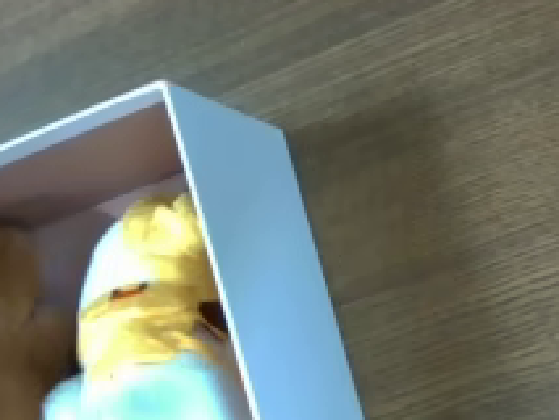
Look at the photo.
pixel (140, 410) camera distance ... 11.5 inches.
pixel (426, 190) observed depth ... 12.9 inches.
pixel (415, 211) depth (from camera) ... 12.9 inches.
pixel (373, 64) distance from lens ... 13.4 inches.
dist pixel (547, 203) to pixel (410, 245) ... 2.2 inches.
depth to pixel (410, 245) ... 12.9 inches.
